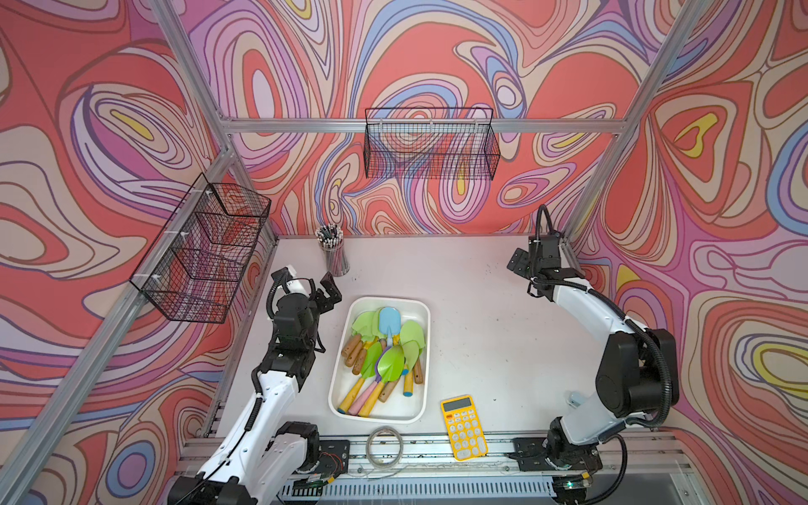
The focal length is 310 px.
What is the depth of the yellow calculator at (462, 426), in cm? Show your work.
Actual size ≈ 8.6 cm
Endpoints: (446, 430), (479, 422)
Size in the image = √((479 − 446)² + (430 − 422)²) = 34 px
Depth = focal length × actual size ÷ size in the image = 310 × 8.6 ÷ 34 = 78.4 cm
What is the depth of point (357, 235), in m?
1.268
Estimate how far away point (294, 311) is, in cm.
57.5
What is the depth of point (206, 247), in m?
0.819
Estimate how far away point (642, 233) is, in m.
0.867
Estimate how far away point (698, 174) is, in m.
0.704
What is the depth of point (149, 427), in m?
0.673
